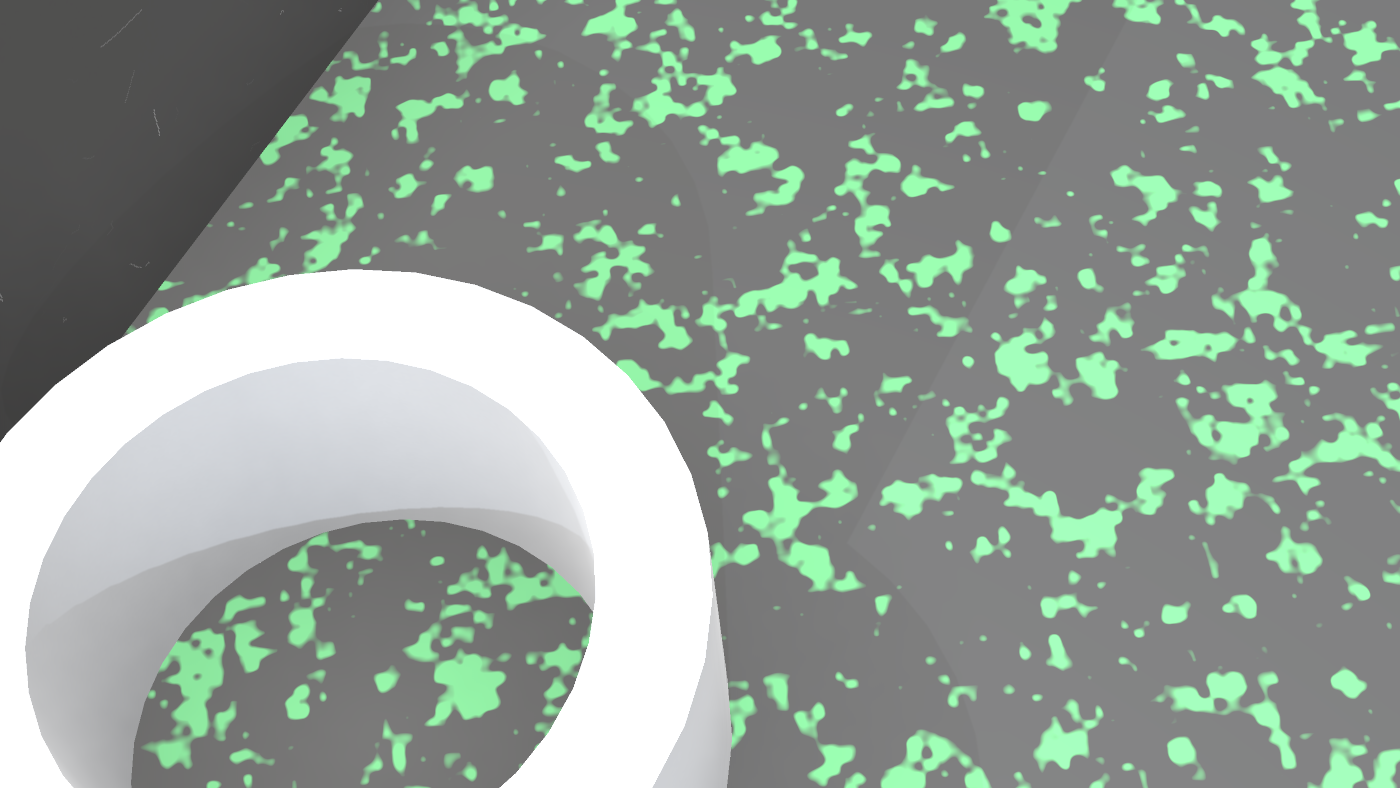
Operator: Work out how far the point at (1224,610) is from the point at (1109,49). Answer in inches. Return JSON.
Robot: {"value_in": 4.4}
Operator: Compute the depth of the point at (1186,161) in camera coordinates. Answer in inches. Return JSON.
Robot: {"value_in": 14.6}
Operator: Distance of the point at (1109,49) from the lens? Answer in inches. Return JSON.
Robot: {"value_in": 15.2}
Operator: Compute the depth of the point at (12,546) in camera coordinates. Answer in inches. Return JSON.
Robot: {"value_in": 11.5}
